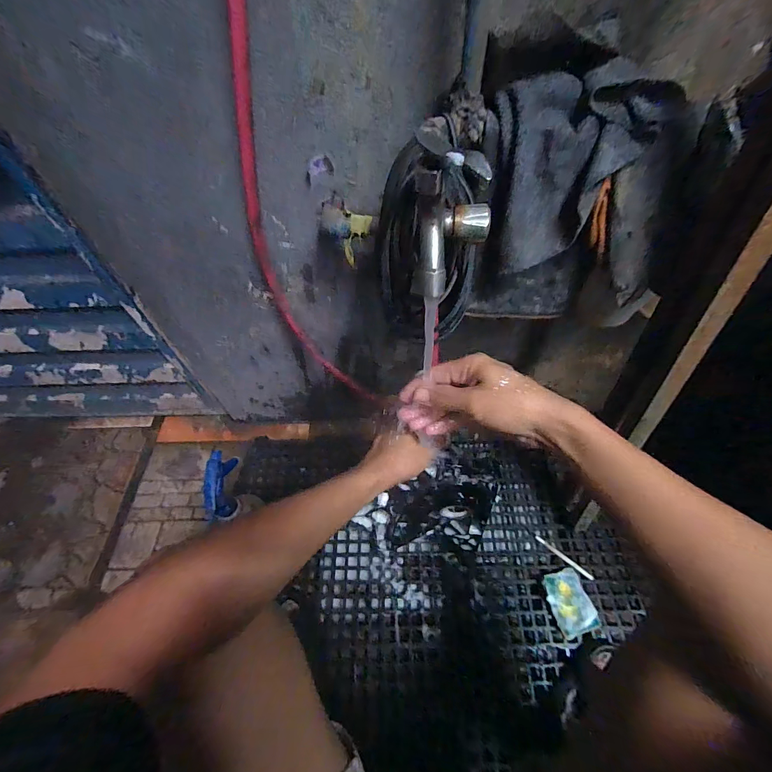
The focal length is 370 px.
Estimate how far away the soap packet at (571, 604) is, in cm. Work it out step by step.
Endpoints: (547, 573), (581, 638)
Real size ≈ 13.2 cm
Size in pixels = √((581 − 547)² + (638 − 573)²) = 73 px
Distance = focal length × real size / size in pixels = 370 × 13.2 / 73 = 66.9 cm
